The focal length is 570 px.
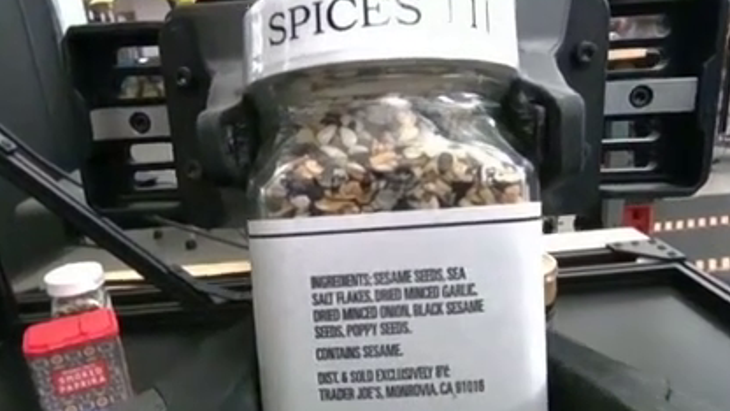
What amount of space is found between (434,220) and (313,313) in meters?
0.021

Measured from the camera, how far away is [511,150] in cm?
8.7

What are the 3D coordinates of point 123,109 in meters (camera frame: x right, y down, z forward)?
(-0.074, -0.029, 0.173)

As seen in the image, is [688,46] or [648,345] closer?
[688,46]

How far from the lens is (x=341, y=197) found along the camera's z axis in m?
0.079

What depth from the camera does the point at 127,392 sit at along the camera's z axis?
439 mm

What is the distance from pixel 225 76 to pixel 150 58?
0.146 ft

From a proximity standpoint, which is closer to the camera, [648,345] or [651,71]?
[651,71]

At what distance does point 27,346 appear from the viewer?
1.306 ft

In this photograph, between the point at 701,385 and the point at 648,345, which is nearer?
the point at 701,385

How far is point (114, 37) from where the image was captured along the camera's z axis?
0.167 meters

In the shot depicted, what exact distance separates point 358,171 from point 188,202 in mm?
100

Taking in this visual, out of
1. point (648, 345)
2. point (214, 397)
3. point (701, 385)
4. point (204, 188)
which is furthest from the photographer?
point (648, 345)

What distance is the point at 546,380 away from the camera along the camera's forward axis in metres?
0.081

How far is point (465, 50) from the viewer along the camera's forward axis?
0.266ft

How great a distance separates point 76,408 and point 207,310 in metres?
0.194

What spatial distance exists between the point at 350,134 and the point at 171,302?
0.580 metres

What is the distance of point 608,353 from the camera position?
48.6cm

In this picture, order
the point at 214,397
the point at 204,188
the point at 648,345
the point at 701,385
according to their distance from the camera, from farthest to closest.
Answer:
the point at 648,345 → the point at 701,385 → the point at 204,188 → the point at 214,397

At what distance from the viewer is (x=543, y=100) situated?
0.305 feet

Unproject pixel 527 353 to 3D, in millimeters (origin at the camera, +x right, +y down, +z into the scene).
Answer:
(23, 21, 79)

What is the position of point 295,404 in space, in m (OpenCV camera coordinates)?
(-0.008, 0.024, 0.067)

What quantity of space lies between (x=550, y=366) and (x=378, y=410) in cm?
2.6
